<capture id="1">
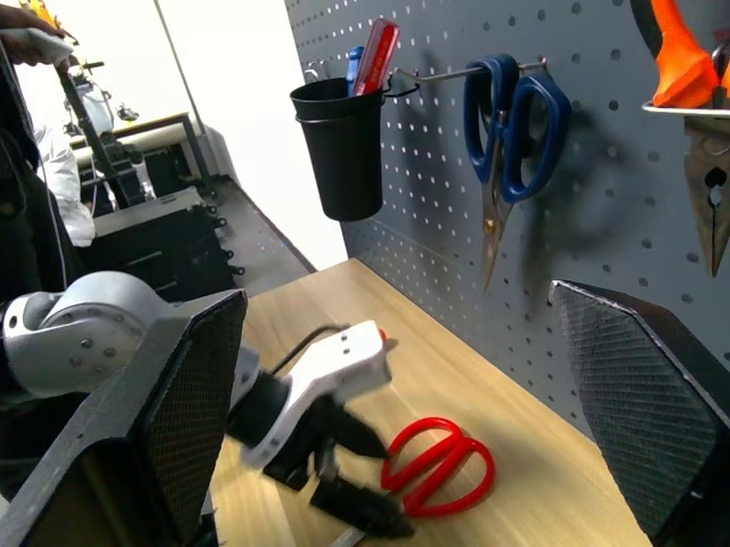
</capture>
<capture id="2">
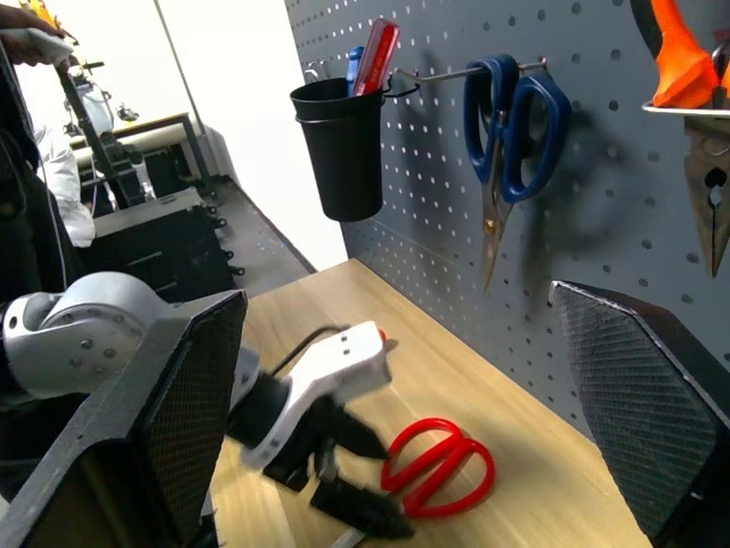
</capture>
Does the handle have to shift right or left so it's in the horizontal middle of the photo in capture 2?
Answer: left
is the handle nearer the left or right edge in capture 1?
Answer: right
